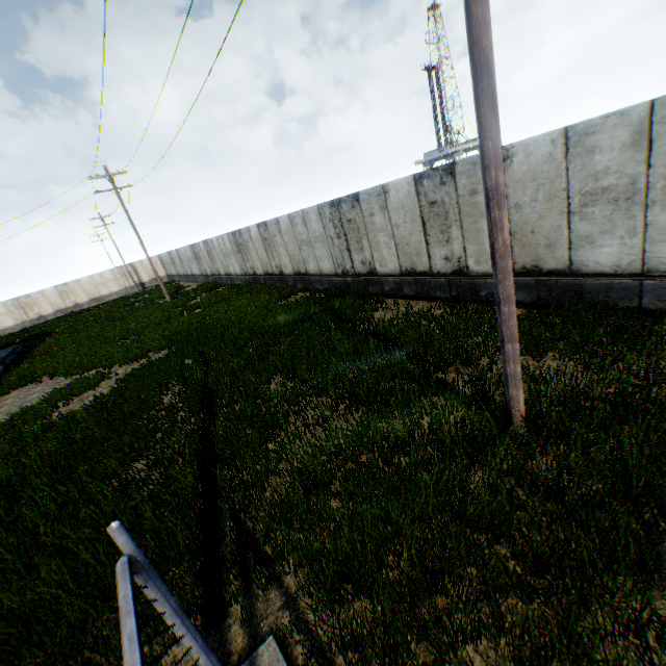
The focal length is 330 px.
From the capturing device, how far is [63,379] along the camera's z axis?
14430mm

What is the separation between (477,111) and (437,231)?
630 cm

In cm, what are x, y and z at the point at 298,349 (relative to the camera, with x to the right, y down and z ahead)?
(-100, 46, 955)

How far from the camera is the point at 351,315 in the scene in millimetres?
10742

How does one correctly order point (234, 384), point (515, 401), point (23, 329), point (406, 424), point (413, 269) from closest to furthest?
point (515, 401)
point (406, 424)
point (234, 384)
point (413, 269)
point (23, 329)

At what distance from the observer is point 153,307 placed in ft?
80.6

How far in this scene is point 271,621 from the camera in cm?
344

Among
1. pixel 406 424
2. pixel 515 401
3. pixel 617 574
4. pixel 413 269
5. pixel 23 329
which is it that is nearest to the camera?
pixel 617 574

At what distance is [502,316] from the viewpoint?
4.06 m

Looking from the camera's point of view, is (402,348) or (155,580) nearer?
(155,580)

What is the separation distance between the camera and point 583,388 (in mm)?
4844

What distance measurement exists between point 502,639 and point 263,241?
17952 mm

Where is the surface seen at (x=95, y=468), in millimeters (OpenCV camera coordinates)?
(-4619, 2638, 6469)

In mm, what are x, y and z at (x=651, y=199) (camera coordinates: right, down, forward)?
(5534, -2320, 5777)

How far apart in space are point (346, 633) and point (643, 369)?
5.24 m

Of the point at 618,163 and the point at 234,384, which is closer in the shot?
the point at 618,163

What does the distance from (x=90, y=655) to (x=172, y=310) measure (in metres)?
18.5

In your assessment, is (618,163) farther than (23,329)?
No

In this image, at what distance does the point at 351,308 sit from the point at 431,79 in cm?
8928

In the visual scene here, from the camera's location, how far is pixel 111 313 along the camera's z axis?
27.1m

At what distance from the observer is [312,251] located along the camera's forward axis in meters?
14.8

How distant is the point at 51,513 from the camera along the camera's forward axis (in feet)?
18.6

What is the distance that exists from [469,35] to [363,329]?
6726mm
